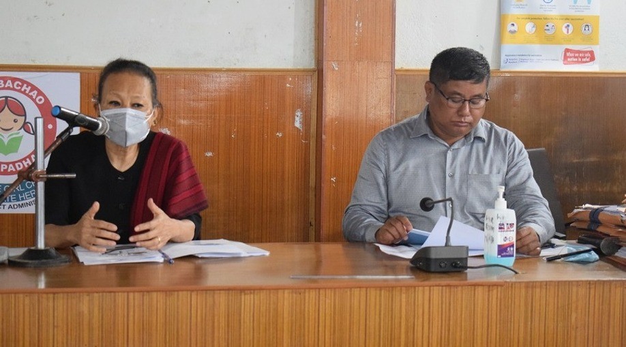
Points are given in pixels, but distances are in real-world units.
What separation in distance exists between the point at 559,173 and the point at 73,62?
2.90 meters

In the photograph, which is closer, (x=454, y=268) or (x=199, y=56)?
(x=454, y=268)

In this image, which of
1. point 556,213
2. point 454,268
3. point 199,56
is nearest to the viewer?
point 454,268

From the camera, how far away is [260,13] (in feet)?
13.5

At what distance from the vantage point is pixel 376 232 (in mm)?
2547

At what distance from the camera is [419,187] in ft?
9.25

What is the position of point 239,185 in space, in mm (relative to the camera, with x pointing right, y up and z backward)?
(-427, -72, -4191)

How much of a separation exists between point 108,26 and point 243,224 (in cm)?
136

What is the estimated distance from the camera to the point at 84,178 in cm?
250

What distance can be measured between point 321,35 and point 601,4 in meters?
1.74

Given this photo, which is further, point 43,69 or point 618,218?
point 43,69

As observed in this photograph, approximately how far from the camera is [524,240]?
2350 mm

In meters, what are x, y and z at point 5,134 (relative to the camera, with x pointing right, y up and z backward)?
(-1.71, 0.22, -4.02)

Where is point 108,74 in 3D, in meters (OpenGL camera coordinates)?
(-0.72, 0.35, -2.52)

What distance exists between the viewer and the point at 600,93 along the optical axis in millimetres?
4328

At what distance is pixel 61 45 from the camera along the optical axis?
13.1ft

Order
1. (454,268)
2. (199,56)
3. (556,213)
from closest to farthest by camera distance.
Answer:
(454,268) < (556,213) < (199,56)

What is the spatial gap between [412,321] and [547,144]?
2.83 meters

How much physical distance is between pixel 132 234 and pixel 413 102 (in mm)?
2205

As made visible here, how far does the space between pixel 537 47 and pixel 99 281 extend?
3.30 metres

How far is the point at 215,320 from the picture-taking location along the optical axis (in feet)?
5.56

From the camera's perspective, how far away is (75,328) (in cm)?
164

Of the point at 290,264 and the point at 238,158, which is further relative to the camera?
the point at 238,158
